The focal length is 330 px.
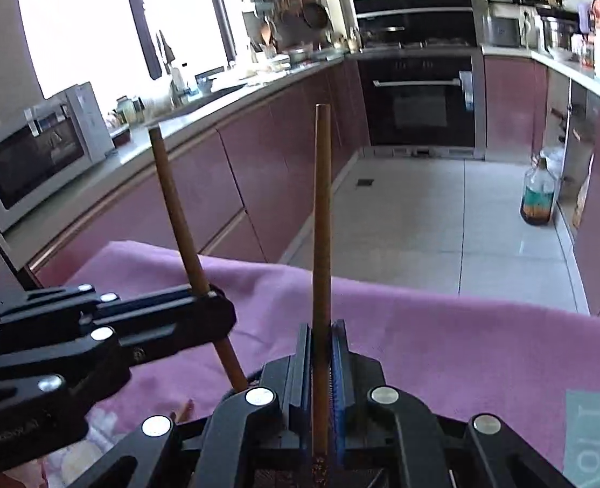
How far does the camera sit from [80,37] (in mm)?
989

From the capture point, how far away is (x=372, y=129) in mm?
2113

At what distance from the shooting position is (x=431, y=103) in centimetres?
183.2

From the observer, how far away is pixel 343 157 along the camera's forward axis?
2.048 metres

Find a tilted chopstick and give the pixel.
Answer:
(179, 219)

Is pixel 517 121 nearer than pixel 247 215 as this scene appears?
No

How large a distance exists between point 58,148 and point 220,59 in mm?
1520

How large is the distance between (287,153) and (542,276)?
3.979 ft

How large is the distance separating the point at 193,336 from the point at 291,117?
1434mm

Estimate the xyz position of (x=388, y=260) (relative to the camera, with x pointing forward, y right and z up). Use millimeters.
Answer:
(1399, 383, -72)

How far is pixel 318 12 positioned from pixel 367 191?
1498 mm

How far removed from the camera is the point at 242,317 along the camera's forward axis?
1.041 ft

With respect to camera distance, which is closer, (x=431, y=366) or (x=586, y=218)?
(x=431, y=366)

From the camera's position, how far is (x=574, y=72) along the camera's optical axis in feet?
2.592

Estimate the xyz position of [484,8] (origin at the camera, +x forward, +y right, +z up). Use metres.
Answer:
(1.586, 1.243, 1.643)

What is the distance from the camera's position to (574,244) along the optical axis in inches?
39.27

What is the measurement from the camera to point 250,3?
1681 mm

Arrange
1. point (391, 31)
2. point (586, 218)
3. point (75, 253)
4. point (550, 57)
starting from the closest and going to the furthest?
point (75, 253)
point (586, 218)
point (550, 57)
point (391, 31)
